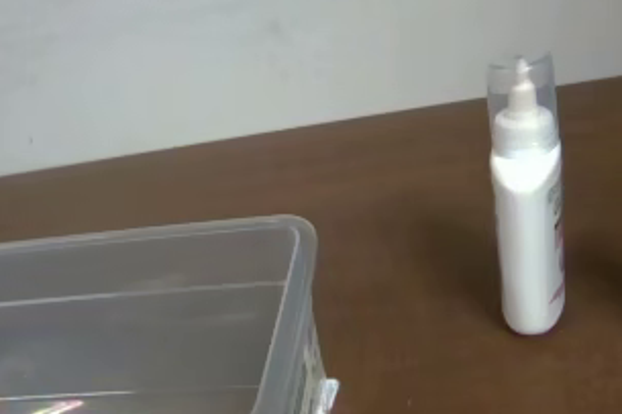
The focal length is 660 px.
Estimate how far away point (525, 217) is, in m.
0.303
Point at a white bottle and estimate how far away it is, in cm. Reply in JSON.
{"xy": [527, 139], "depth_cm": 29.2}
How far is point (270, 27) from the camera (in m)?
0.605
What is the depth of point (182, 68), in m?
0.628
